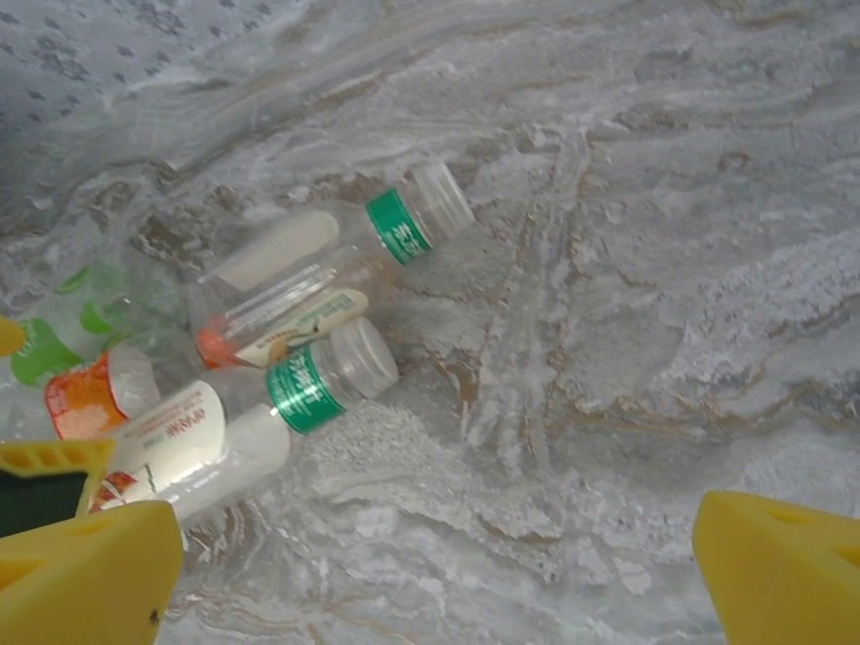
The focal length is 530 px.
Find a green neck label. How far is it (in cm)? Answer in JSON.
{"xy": [401, 235], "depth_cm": 27.2}
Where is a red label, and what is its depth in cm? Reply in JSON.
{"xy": [82, 406], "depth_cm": 30.0}
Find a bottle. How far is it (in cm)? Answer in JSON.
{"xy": [312, 274], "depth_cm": 29.6}
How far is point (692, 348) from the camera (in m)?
0.24
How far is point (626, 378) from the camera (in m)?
0.25
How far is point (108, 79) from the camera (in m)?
0.51
